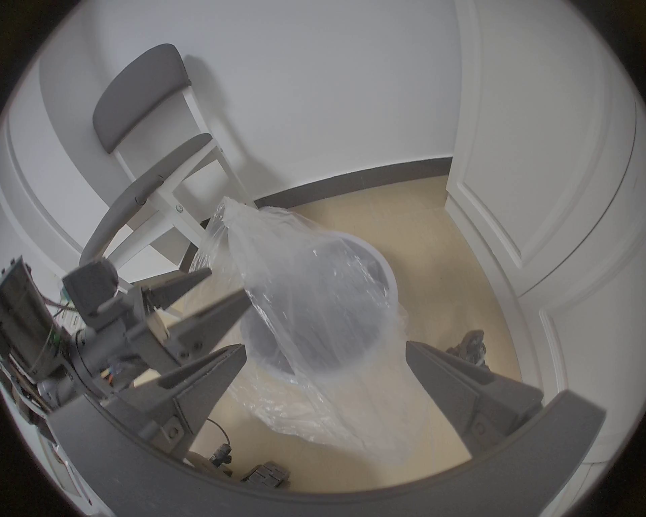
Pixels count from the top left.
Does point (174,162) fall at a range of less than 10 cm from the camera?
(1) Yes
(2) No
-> (2)
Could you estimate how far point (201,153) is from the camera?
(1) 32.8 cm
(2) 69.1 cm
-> (1)
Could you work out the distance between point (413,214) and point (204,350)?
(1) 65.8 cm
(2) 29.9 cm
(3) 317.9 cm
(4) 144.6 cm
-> (1)
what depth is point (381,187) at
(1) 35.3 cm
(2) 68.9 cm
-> (2)
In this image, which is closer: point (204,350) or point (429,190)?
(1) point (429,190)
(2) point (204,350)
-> (2)
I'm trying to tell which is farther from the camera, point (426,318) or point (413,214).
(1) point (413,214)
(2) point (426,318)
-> (1)
